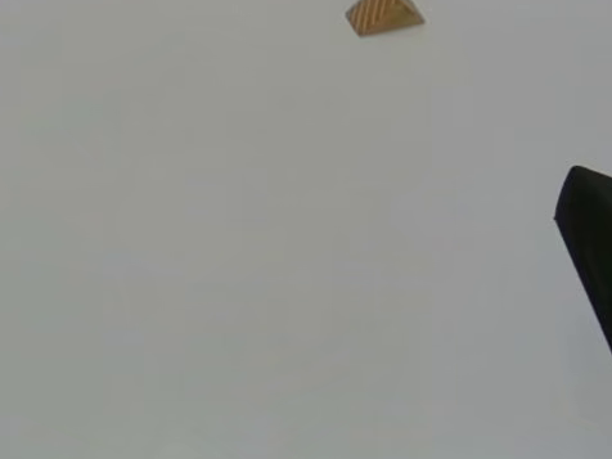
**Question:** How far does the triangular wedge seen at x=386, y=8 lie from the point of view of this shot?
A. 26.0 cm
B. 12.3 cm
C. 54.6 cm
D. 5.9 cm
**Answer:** C

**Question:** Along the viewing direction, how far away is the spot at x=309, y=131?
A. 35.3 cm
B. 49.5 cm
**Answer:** B

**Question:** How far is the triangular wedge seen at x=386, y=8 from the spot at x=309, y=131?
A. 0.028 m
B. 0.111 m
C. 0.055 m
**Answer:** B

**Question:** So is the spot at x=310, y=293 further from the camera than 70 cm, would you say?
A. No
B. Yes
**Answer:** A

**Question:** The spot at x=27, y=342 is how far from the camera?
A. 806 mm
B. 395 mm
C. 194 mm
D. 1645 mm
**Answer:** B

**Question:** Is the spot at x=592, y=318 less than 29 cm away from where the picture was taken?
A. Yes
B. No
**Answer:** B

